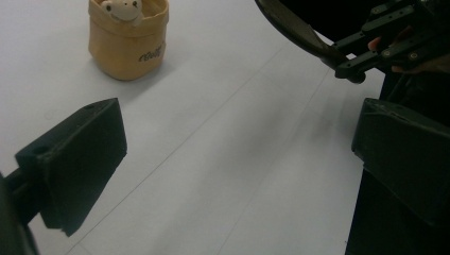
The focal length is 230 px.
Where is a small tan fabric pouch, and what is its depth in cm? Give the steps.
Pixel: (127, 48)
Edge pixels: (89, 40), (165, 40)
Apparent size = 165 - 89 = 76 px
Actual size: about 7.8 cm
Distance from the camera = focal length * actual size / apparent size = 230 * 7.8 / 76 = 23.6 cm
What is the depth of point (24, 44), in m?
0.26
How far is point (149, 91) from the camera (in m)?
0.27
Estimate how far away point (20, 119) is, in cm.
20.9
